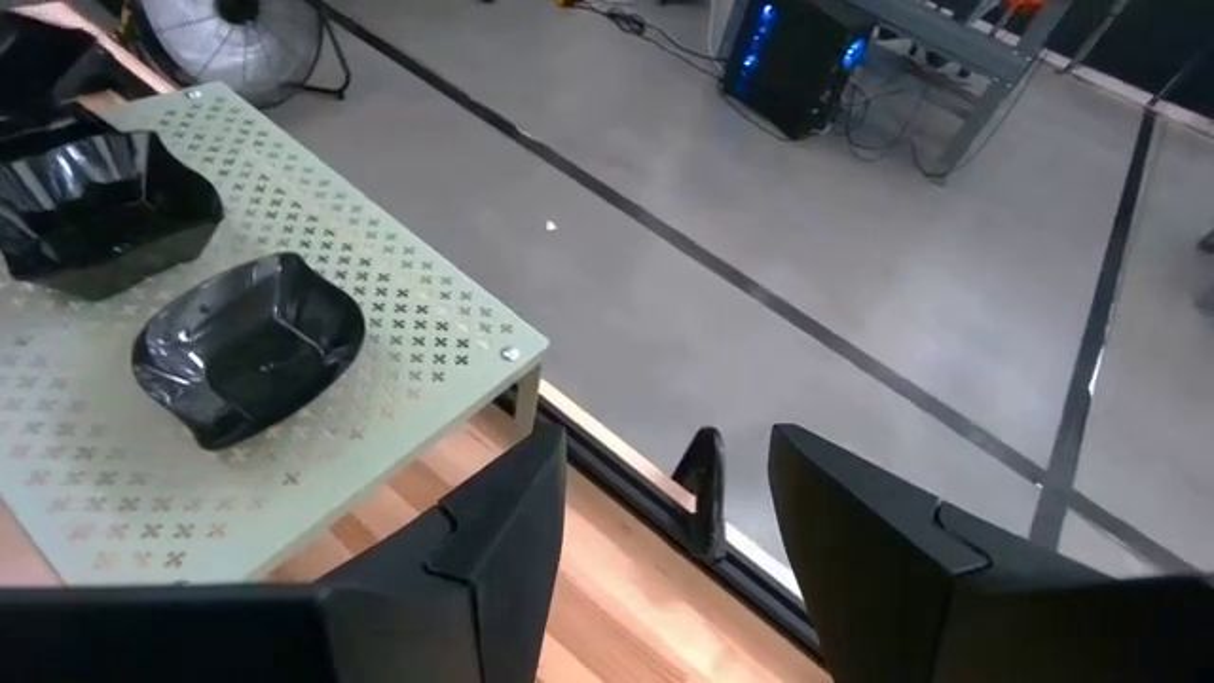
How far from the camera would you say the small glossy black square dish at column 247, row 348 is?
0.286 m.
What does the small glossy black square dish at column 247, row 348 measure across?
0.087 m.
